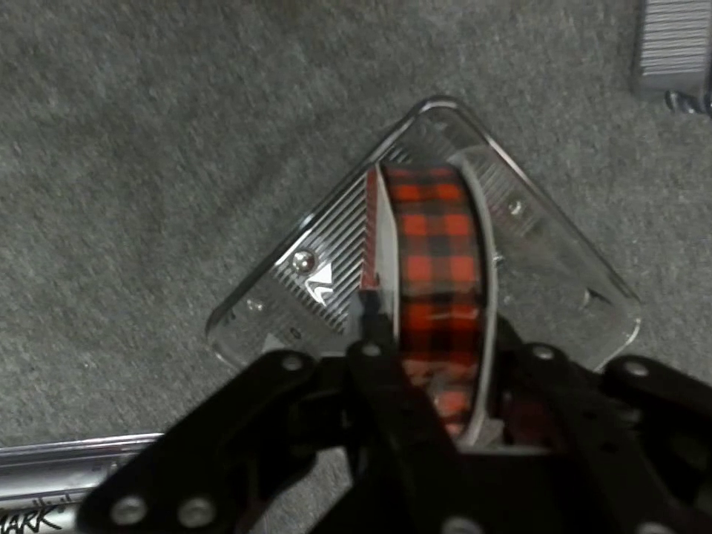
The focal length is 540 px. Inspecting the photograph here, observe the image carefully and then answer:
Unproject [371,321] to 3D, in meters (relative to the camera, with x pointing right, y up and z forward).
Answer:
(0.004, -0.015, 0.146)

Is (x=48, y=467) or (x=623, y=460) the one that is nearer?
(x=623, y=460)

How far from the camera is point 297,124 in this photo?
0.217m

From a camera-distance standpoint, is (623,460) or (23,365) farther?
(23,365)

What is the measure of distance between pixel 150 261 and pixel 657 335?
0.235 metres

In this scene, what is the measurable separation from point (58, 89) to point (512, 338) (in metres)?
0.187

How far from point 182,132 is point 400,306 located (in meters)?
0.126

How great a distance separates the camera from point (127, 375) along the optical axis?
0.242 m

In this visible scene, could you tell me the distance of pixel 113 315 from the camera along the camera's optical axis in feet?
0.764

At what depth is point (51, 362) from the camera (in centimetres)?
23.6

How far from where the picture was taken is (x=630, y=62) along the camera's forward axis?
225 millimetres

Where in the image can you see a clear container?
(338, 245)

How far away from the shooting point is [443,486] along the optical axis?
0.251 ft

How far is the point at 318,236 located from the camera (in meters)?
0.230

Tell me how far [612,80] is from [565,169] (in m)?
0.039

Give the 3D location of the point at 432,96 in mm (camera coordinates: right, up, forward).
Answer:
(30, 69, 221)

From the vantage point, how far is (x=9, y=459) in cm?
24.4
